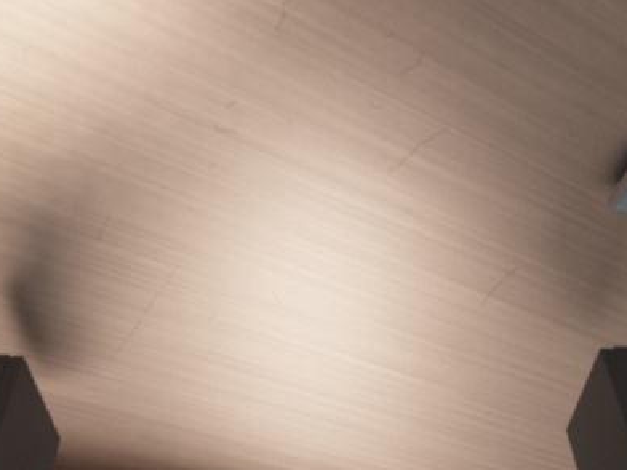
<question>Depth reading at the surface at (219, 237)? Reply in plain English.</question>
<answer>The surface at (219, 237) sits about 112 millimetres away.</answer>
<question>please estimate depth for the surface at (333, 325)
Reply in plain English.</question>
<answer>Its depth is about 127 millimetres.</answer>
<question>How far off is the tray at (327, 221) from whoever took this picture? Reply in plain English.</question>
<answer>About 110 millimetres from the camera.</answer>
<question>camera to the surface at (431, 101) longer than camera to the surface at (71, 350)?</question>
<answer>No</answer>
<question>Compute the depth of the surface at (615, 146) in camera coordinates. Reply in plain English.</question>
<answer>Roughly 103 millimetres.</answer>
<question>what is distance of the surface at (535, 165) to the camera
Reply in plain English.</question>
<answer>It's 105 millimetres away.</answer>
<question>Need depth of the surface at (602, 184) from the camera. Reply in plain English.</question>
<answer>Around 108 millimetres.</answer>
